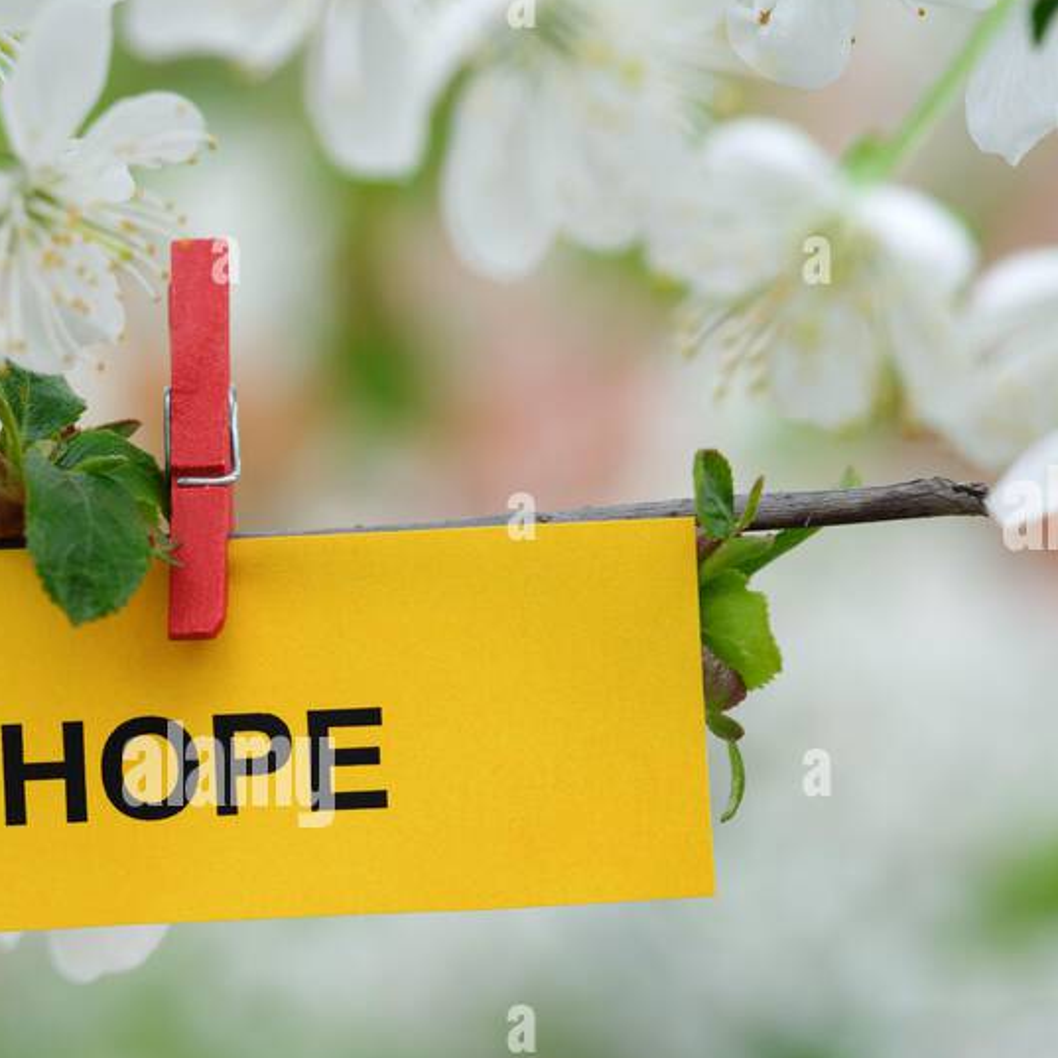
how far the yellow paper note at <201, 741> from the red clothespin at <201, 440>
Use a full sentence.
=> The yellow paper note at <201, 741> and the red clothespin at <201, 440> are 0.022 metres apart.
What's the biggest dimension of the red clothespin at <201, 440>? Use a full sentence.
=> The longest measurement of the red clothespin at <201, 440> is around 0.026 metres.
Where along the depth axis is the yellow paper note at <201, 741>, counting from the camera? Use a full sentence.
=> From the viewpoint of this photo, the yellow paper note at <201, 741> is 0.233 metres away.
How far should the jaws open to grab the red clothespin at <201, 440>? Use a full sentence.
=> Side to side, the width of the red clothespin at <201, 440> is about 0.004 metres.
